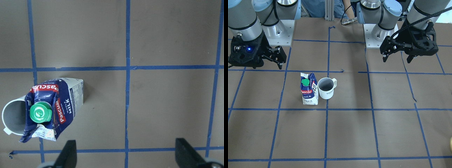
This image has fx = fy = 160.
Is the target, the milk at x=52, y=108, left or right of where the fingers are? left
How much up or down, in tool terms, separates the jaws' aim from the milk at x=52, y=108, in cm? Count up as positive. 0.9
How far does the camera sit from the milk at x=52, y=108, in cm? 25.6
